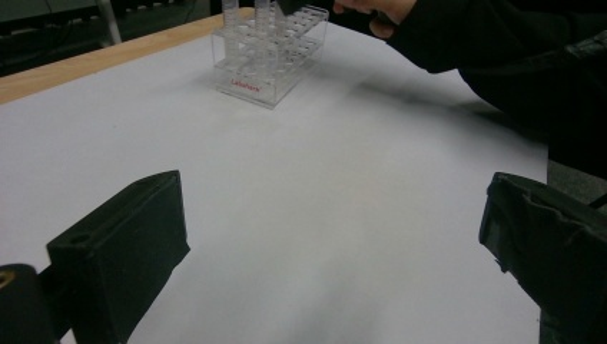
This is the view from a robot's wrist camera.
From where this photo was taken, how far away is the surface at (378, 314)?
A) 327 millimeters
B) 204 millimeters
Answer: B
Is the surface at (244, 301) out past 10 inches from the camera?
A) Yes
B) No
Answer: B
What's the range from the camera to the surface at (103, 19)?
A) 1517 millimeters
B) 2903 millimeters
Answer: A
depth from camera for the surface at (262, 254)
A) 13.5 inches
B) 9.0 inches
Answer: B
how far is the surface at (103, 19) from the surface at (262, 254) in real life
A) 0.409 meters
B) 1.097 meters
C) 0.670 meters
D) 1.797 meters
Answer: D
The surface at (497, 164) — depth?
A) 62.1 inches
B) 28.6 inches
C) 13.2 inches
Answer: C
